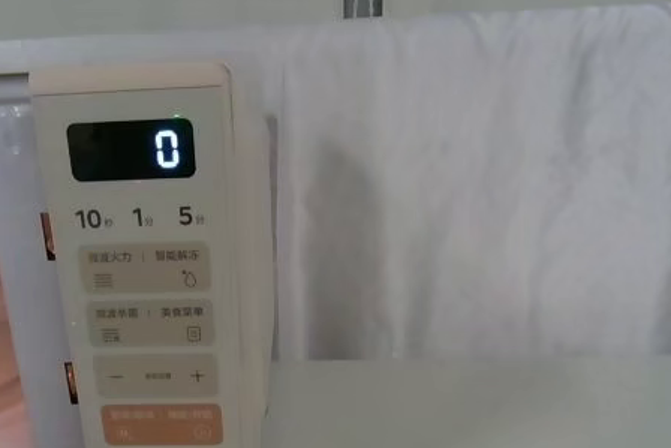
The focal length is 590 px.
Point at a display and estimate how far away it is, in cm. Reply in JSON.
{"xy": [116, 149], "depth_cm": 24.4}
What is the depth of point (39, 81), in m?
0.238
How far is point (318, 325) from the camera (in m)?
0.636
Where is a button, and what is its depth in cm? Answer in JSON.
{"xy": [189, 373], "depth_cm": 27.9}
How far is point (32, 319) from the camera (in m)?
0.274
